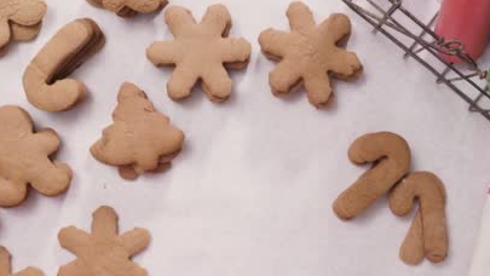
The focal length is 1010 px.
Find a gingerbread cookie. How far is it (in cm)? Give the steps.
Position in the image: (310, 55)
Endpoints: (260, 38), (361, 72)
Size in the image = sqrt((361 - 260)^2 + (72 - 38)^2) = 107 px
Real size: about 8.8 cm
Depth = focal length * real size / size in the image = 1010 * 8.8 / 107 = 83.1 cm
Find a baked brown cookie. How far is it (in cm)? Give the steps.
Position in the image: (200, 52)
Endpoints: (178, 6), (222, 101)
Size in the image = sqrt((222 - 178)^2 + (101 - 6)^2) = 105 px
Real size: about 8.7 cm
Depth = focal length * real size / size in the image = 1010 * 8.7 / 105 = 83.7 cm
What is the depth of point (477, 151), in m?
0.851
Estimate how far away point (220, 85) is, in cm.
84.4
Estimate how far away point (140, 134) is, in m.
0.835
